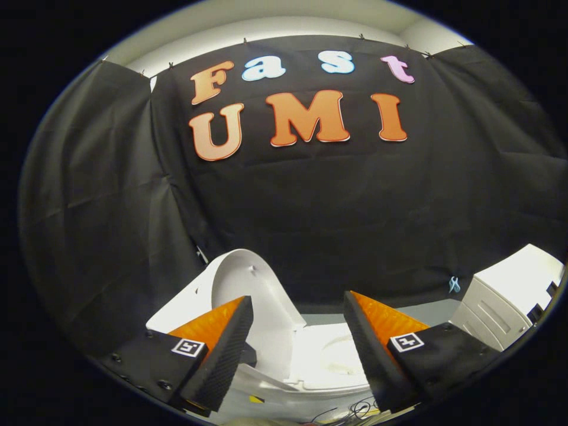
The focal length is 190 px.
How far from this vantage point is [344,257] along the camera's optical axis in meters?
1.034

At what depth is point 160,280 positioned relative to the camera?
0.822 m

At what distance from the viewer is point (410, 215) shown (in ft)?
2.901

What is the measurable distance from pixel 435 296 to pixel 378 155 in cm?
128.2

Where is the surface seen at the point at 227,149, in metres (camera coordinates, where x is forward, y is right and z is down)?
(0.936, -0.305, -0.384)

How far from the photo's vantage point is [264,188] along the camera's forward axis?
0.976 meters

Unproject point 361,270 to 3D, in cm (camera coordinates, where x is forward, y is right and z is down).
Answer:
(104.6, 46.7, 40.5)

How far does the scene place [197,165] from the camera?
100.6 cm

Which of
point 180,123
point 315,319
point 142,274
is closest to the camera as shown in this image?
point 142,274

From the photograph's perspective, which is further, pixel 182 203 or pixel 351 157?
pixel 182 203

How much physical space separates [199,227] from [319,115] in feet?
3.281

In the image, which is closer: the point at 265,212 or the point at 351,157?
the point at 351,157

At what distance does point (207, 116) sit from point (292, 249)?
1.015 metres

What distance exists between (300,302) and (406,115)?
156.5 cm

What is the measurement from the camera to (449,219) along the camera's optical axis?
0.817 m

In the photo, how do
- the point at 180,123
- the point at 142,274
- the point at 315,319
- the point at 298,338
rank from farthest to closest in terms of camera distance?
the point at 315,319 > the point at 180,123 > the point at 142,274 > the point at 298,338

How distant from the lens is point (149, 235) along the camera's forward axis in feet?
2.685

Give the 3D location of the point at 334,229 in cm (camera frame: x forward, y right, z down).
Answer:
(98.9, 26.9, 10.3)

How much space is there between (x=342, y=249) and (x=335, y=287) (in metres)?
0.346

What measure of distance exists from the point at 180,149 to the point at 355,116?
1021 mm

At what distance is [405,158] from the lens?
31.93 inches

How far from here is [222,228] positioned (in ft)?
3.664
